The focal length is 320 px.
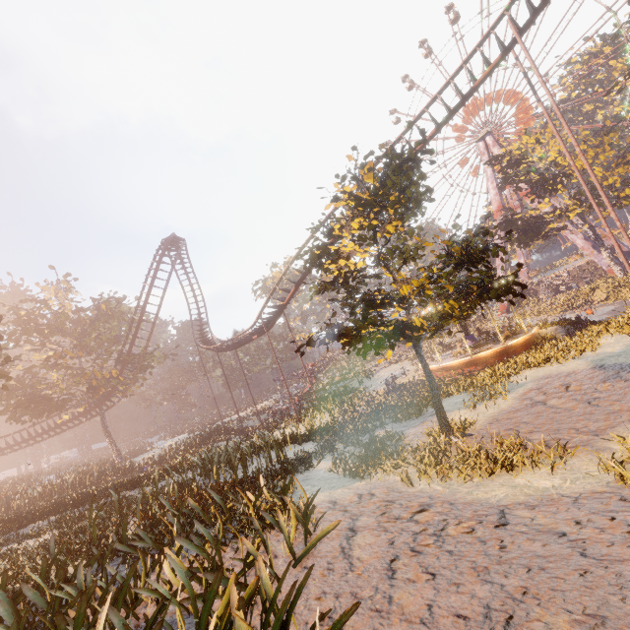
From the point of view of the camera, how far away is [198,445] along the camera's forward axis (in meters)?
26.6

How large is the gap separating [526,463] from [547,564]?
3.37 metres

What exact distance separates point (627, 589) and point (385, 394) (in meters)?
22.6

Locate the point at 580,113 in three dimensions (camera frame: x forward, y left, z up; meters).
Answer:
(60.56, -51.00, 38.70)

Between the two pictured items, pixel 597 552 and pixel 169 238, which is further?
pixel 169 238

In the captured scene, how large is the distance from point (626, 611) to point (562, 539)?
1.27 meters

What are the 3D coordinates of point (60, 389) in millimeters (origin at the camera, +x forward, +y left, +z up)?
(27719, 22392, -6540)

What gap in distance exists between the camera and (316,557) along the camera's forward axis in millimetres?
4039

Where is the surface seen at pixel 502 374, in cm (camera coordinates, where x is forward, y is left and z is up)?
(1269, -755, -240)

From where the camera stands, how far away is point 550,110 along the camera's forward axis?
4253 centimetres

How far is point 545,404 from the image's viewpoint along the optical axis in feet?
28.0

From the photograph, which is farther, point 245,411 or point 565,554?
point 245,411

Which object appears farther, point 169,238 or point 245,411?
point 245,411

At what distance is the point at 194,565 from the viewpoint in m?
4.84

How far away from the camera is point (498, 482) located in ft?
18.0

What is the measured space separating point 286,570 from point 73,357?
35.7 m

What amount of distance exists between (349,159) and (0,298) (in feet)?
286

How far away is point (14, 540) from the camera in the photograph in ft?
33.3

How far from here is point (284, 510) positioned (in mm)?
5727

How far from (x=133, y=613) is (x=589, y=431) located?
326 inches

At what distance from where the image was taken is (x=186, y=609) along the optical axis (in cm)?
341

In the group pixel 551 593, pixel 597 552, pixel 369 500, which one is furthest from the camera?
pixel 369 500

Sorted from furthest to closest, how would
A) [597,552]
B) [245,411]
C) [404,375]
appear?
[245,411], [404,375], [597,552]
